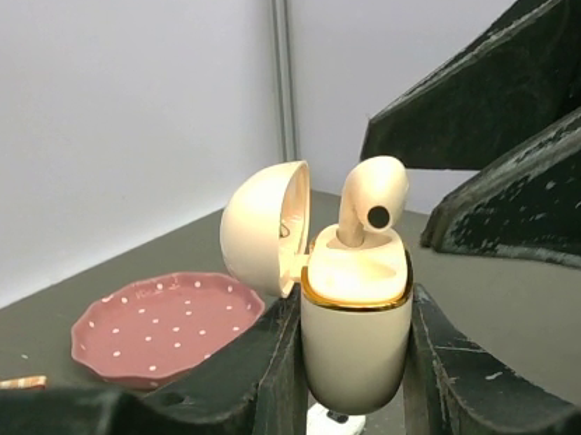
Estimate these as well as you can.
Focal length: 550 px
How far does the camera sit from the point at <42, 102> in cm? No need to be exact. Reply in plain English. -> Its depth is about 71 cm.
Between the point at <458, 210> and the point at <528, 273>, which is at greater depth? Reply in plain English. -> the point at <528, 273>
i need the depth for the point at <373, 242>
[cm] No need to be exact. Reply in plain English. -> 12 cm from the camera.
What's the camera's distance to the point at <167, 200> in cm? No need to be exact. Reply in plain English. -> About 88 cm.
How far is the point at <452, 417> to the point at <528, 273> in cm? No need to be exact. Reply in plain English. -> It's about 66 cm.
